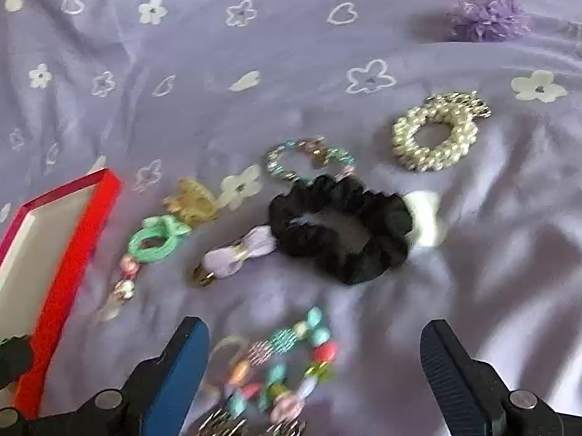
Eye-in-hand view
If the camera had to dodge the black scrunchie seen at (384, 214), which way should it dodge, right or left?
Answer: Left.
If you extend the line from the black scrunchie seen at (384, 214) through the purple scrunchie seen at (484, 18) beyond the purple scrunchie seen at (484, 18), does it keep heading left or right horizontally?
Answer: Right.
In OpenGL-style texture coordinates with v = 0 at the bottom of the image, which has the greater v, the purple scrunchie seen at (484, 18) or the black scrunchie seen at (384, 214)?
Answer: The purple scrunchie.
